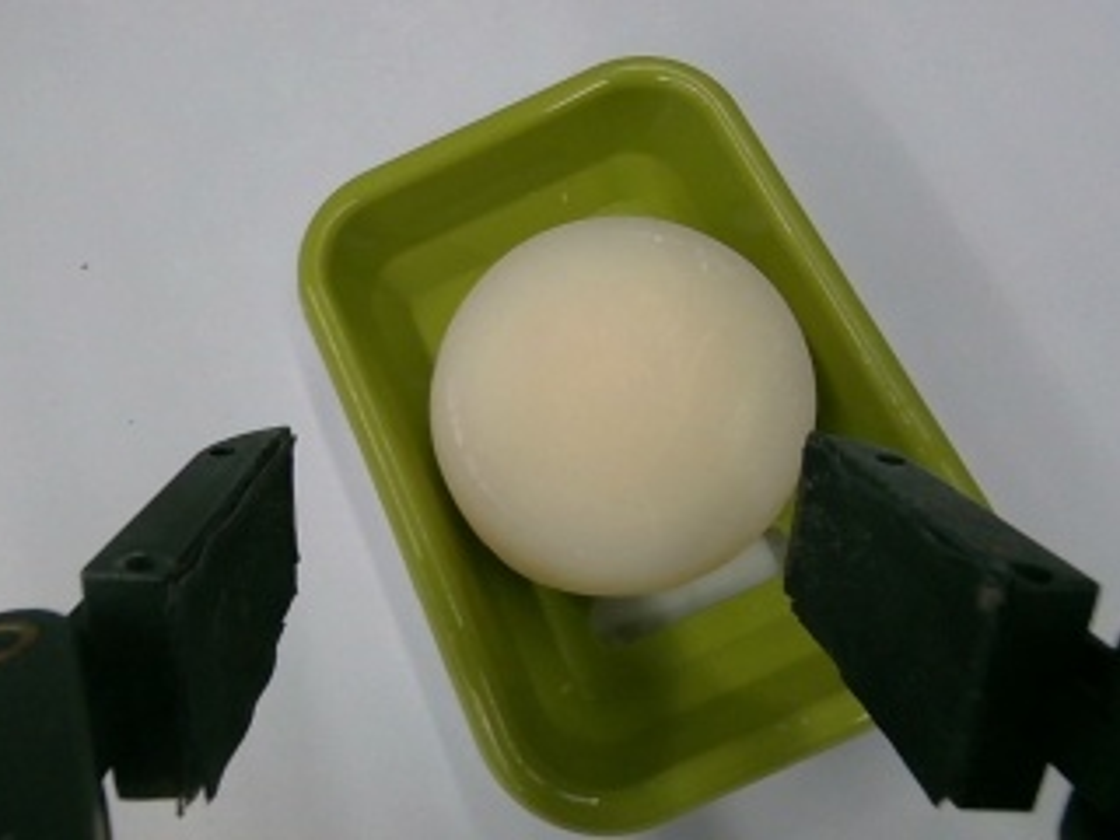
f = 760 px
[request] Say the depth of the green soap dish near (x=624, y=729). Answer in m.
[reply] 0.136 m.
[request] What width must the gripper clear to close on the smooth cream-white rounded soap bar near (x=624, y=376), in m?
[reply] 0.064 m.
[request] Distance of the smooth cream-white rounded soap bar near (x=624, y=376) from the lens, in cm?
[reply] 12.1 cm.
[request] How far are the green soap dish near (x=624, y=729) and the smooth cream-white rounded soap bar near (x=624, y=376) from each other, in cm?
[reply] 6.4 cm.
